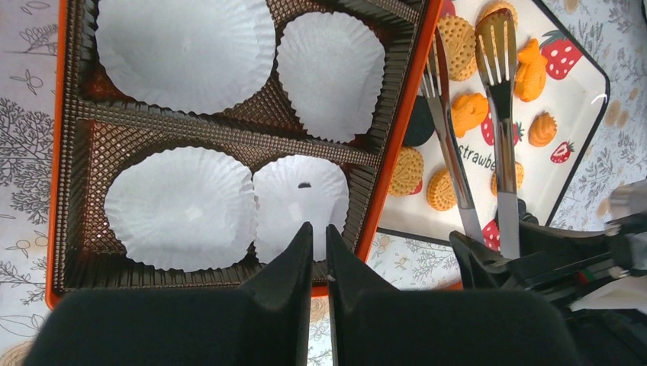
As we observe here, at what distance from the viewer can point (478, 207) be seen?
0.40 m

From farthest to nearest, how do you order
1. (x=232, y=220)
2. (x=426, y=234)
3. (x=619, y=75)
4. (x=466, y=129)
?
(x=619, y=75) → (x=426, y=234) → (x=466, y=129) → (x=232, y=220)

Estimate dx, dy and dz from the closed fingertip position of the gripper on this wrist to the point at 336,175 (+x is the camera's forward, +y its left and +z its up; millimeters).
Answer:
(131, -12, 28)

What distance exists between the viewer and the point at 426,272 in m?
0.40

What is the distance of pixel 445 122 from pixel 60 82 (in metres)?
0.25

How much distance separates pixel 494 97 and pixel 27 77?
1.057ft

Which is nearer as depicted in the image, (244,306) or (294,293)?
(244,306)

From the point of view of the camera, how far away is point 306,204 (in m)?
0.28

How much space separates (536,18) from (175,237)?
41.3 cm

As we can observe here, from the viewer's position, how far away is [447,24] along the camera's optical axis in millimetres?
275

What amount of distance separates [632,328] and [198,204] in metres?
0.27

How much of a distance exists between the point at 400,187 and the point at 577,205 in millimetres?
402

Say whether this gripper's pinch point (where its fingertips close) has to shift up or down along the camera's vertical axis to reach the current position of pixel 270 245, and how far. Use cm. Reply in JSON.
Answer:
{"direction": "down", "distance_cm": 3.0}

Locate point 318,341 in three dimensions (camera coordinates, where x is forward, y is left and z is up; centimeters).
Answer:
(34.6, 0.7, -16.4)

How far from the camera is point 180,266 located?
222mm

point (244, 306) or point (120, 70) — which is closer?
point (244, 306)

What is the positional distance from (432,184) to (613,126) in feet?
1.26

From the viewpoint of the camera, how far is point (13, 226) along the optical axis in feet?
0.64

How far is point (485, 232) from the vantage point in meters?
0.42

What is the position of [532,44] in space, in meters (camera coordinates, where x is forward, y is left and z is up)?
(0.346, -0.221, 0.152)

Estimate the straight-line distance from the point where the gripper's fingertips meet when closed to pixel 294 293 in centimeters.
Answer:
6.6

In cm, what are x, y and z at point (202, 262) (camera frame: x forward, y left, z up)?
(23.3, 8.7, -5.4)

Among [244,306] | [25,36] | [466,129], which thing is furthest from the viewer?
[466,129]

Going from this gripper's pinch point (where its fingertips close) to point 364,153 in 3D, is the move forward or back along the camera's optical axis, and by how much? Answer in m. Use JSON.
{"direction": "forward", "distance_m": 0.095}

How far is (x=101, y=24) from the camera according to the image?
0.17 metres

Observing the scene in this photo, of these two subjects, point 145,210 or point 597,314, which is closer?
point 597,314

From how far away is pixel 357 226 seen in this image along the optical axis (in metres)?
0.27
